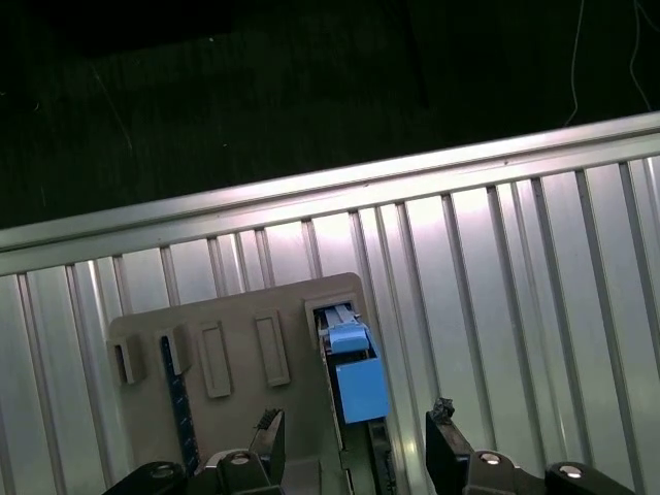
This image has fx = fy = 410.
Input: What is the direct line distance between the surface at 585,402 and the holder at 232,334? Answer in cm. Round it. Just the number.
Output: 30
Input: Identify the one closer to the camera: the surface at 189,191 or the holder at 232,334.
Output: holder at 232,334
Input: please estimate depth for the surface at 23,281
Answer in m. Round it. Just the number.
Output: 0.33
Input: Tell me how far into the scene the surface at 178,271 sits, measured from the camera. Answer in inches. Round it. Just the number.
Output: 13
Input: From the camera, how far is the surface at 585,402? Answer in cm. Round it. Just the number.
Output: 34
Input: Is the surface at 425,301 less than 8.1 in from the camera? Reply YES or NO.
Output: NO
